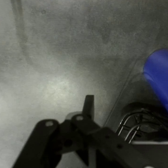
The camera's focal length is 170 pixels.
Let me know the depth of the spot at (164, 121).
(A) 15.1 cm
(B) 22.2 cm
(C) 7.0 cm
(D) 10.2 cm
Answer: (B)
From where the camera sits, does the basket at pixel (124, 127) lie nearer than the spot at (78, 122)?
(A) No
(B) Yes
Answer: (A)
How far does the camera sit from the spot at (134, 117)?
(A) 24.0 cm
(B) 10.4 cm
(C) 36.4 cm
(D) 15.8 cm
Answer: (A)
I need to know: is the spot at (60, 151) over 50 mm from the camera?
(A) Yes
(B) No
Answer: (A)
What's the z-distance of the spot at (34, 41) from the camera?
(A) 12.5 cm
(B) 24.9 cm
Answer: (B)
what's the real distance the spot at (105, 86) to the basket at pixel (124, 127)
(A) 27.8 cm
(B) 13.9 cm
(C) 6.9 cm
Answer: (C)
